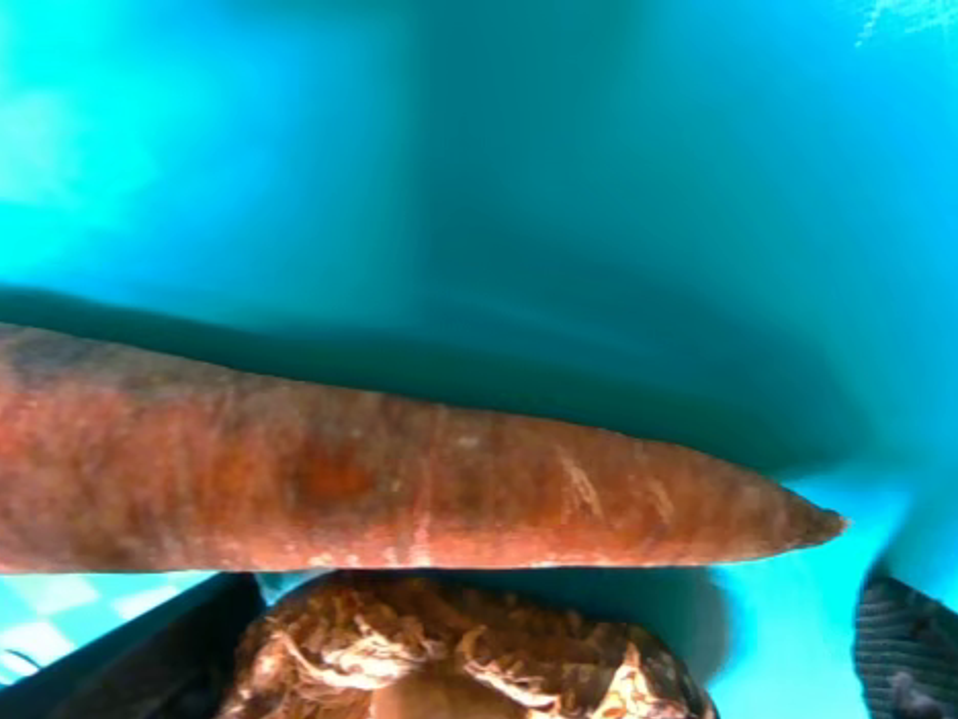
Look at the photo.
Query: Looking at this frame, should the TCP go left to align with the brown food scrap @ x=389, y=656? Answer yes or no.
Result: Yes
